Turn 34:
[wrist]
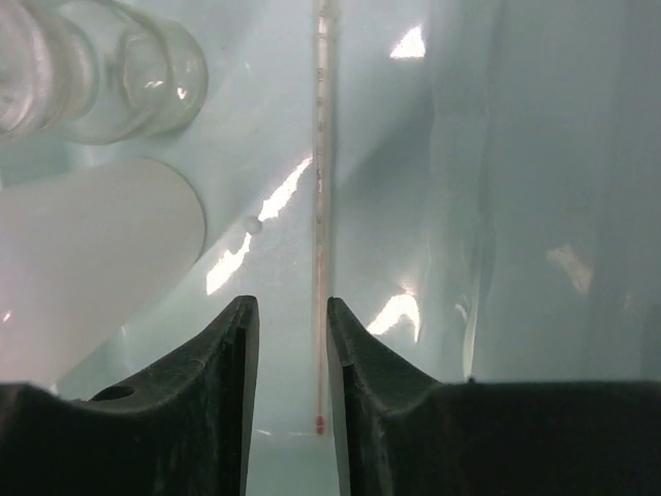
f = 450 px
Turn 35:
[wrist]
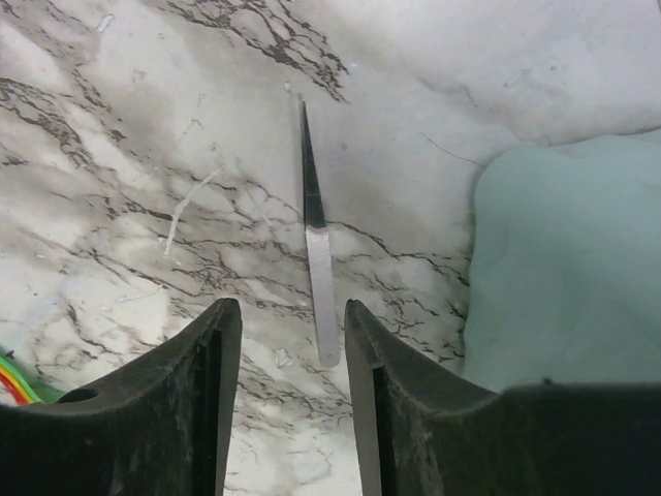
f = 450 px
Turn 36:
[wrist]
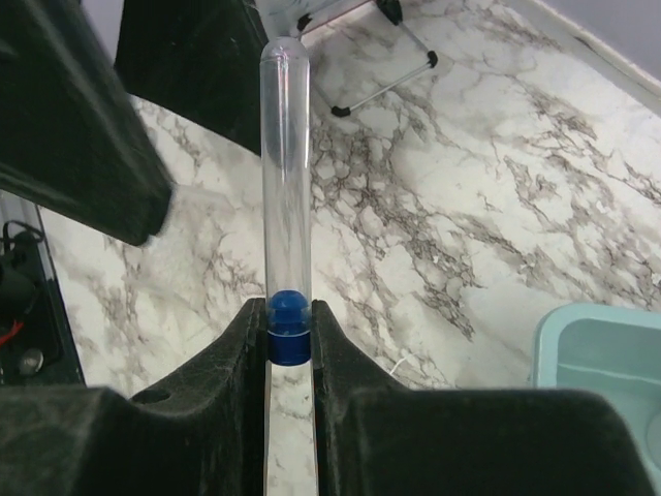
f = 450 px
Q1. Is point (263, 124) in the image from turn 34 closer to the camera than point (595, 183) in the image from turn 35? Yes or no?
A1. no

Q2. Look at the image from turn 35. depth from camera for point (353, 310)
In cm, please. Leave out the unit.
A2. 12.7

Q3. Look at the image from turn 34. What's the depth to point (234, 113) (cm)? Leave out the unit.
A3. 18.4

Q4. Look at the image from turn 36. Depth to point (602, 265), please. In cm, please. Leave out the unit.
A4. 45.5

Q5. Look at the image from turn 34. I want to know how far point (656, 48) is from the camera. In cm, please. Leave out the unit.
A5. 15.9

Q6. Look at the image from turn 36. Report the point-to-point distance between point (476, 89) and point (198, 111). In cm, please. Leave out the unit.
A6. 50.3

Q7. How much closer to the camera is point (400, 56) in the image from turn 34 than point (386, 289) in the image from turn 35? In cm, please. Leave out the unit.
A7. 3.1

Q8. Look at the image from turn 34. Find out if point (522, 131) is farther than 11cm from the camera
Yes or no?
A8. yes

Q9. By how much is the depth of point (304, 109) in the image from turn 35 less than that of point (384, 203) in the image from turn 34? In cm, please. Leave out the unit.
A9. 3.0

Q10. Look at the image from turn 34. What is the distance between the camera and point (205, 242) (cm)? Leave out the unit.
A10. 20.6

